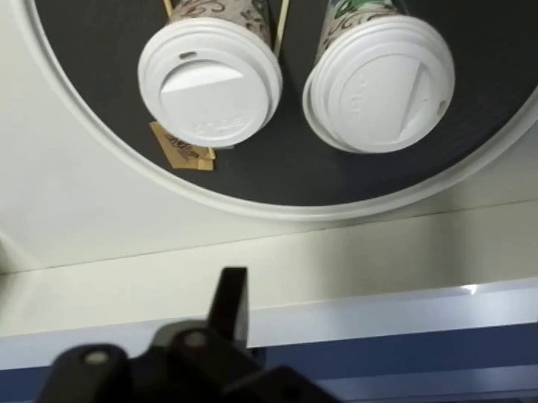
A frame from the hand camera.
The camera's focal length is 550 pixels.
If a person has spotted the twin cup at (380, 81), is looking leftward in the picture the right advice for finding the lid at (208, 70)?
Yes

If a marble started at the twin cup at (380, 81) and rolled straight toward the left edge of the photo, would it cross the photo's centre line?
Yes

